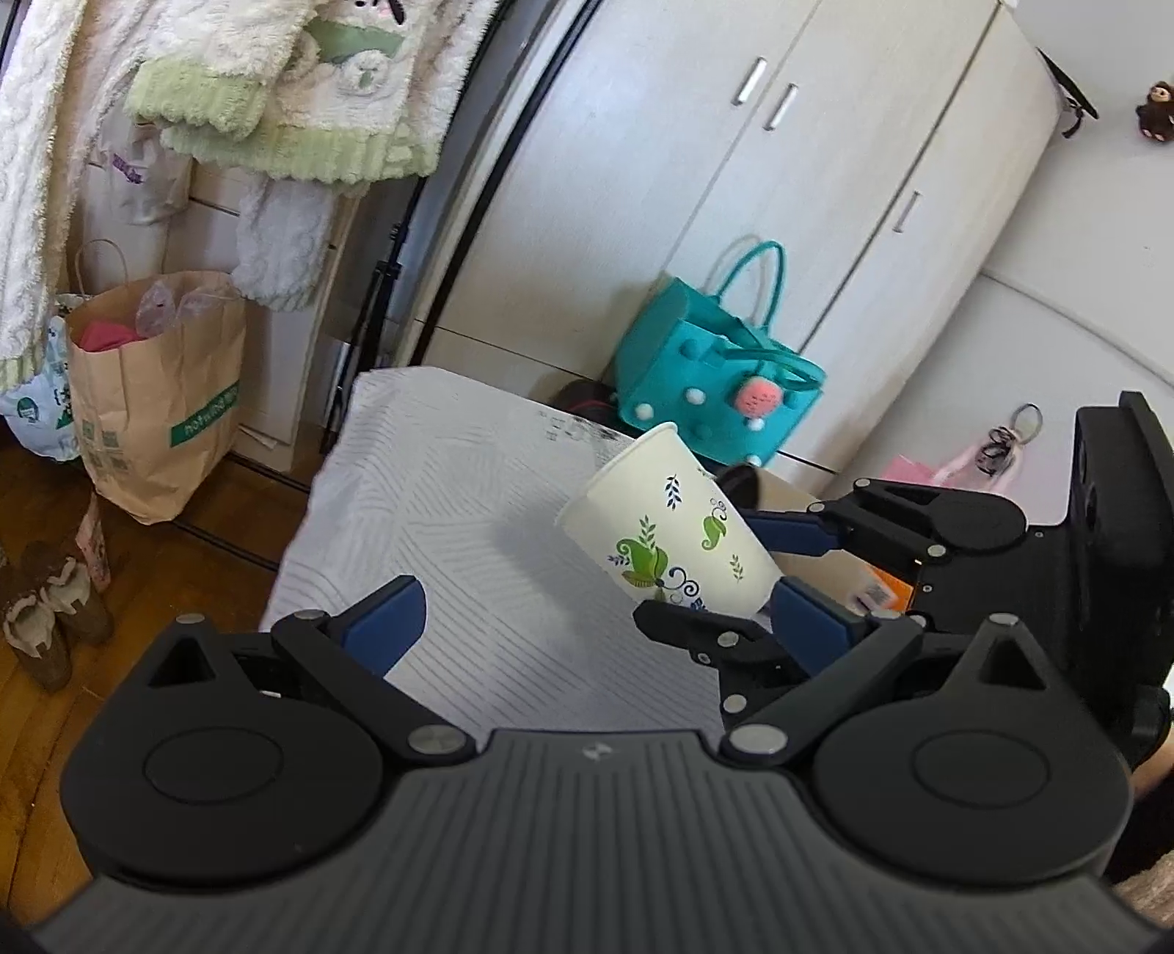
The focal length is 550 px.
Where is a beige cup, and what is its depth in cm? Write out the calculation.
Location: (650, 518)
Opposite edges: (620, 586), (728, 501)
Apparent size = √((728 − 620)² + (586 − 501)²) = 137 px
True size ≈ 5.3 cm
Distance from the camera = focal length × true size / apparent size = 550 × 5.3 / 137 = 21.3 cm
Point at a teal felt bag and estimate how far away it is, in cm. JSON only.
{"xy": [690, 365], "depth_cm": 76.4}
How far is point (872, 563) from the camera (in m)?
0.196
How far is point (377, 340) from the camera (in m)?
1.058
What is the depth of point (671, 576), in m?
0.197
